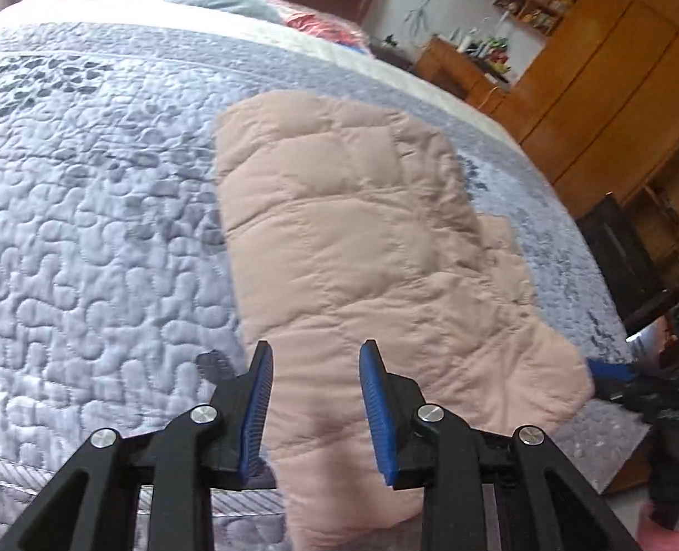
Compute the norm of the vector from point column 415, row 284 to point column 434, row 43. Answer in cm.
319.7 centimeters
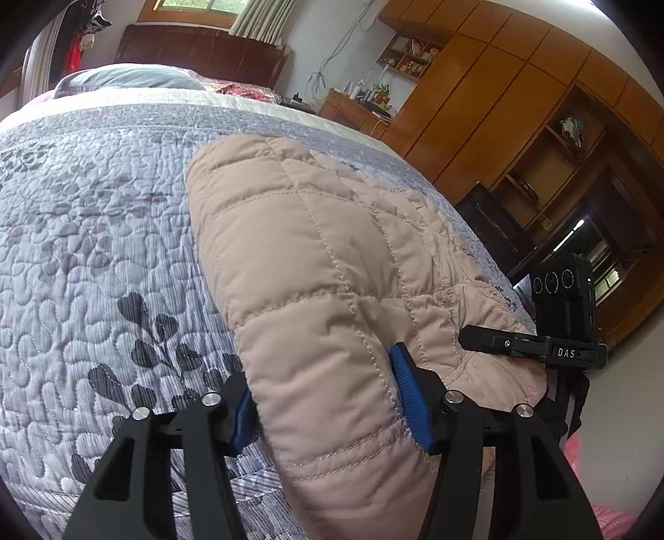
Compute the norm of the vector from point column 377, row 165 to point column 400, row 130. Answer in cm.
165.2 centimeters
